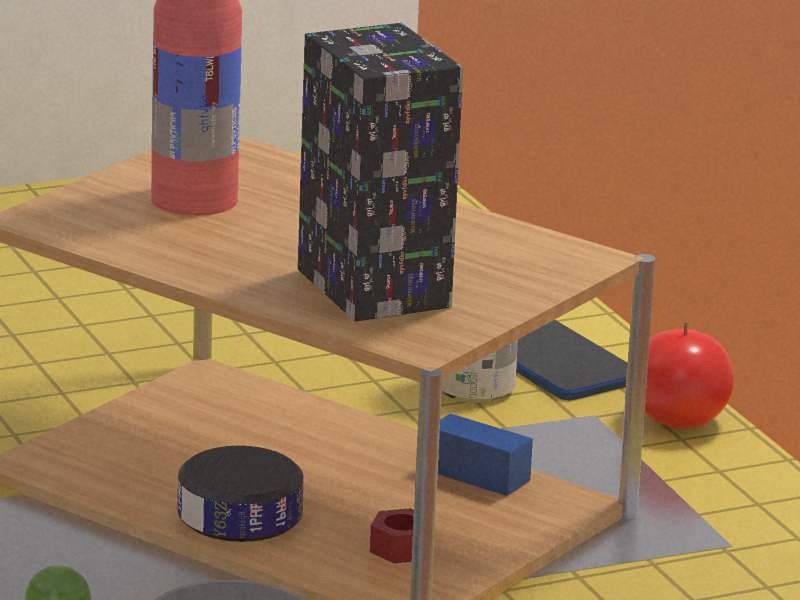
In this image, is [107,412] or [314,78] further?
[107,412]

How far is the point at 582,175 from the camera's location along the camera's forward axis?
5450mm

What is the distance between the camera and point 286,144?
10.462 ft

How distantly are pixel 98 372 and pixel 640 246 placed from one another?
2517mm

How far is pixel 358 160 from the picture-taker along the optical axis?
2.329 metres

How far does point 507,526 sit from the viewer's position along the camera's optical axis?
251.8cm

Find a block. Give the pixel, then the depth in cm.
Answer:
(483, 455), 256.1 cm

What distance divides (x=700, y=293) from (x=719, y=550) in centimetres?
254.6

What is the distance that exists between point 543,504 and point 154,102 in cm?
38.4

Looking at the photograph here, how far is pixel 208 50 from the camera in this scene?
248.3 cm

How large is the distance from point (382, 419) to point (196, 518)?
0.764 feet

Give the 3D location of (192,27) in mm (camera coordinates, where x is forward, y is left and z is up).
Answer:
(2475, 139, 182)

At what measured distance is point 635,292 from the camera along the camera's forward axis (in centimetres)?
249.4

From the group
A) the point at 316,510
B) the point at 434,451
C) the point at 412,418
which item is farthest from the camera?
the point at 412,418

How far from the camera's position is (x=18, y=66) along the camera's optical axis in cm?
305.5

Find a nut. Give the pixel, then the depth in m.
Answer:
[393, 535], 2.453 m

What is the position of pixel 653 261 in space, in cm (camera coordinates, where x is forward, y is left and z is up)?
(248.6, -17.0, 2.6)

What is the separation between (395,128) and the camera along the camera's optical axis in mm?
2329

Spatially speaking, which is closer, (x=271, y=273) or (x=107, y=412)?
(x=271, y=273)
